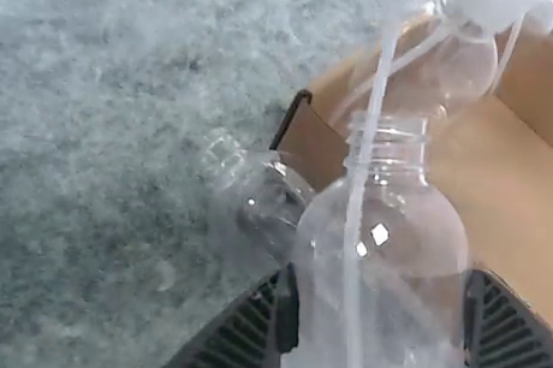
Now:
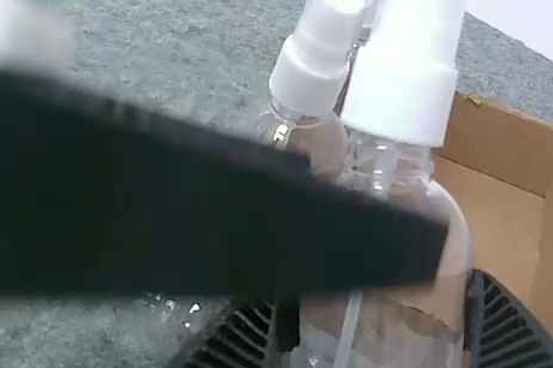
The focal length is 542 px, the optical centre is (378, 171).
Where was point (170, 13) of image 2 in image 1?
out of view
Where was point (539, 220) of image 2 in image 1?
out of view
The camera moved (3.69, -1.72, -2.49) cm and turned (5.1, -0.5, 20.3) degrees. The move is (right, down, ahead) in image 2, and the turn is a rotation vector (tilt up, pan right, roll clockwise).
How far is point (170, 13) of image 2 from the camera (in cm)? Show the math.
Match in image 1: out of view, so can't triangulate
Estimated depth ~ 38.7 cm
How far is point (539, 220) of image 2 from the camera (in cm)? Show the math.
Match in image 1: out of view, so can't triangulate
Estimated depth ~ 29.3 cm
